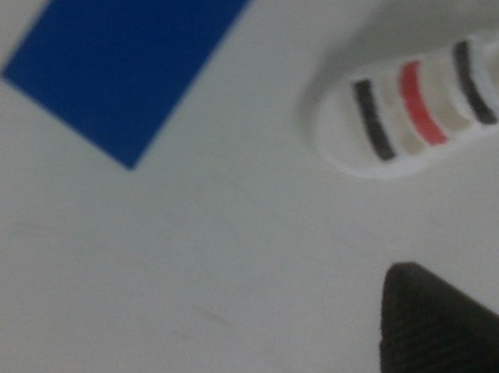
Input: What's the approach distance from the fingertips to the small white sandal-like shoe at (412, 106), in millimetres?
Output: roughly 191 millimetres
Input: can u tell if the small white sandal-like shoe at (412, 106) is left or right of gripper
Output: right
